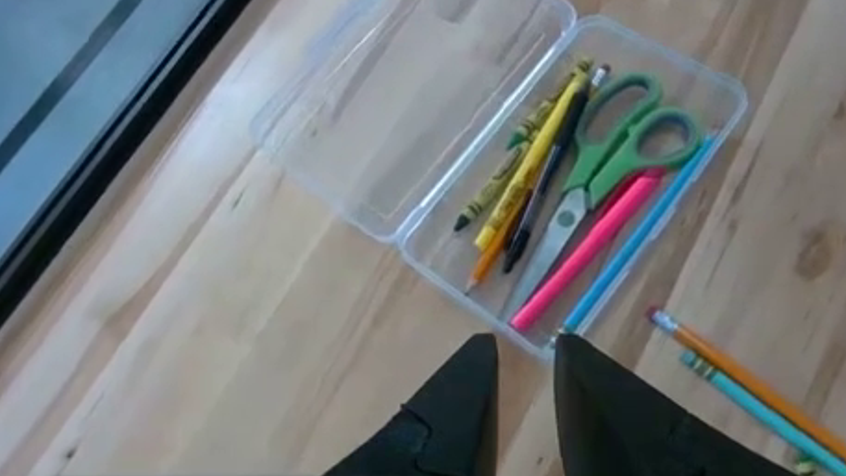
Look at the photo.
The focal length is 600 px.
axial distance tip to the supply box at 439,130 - 34.0 cm.
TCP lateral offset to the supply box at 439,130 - Left: 3.9 cm.
